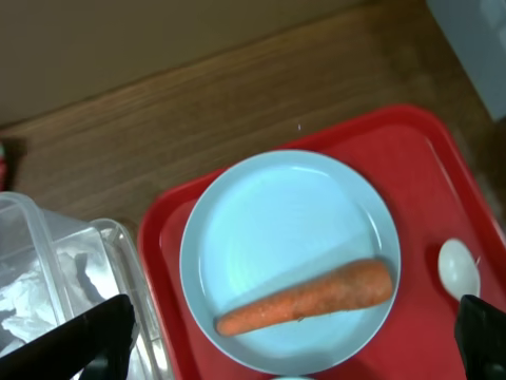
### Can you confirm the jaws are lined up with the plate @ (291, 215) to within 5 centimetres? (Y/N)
N.

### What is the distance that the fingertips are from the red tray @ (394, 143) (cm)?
26.4

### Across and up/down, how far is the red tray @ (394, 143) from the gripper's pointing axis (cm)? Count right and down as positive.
[+9.3, +3.1]

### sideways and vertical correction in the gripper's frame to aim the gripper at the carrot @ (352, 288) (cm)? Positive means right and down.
[+4.3, +11.1]

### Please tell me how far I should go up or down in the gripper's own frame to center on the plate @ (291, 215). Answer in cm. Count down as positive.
+8.5

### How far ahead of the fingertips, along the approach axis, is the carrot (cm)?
13.3

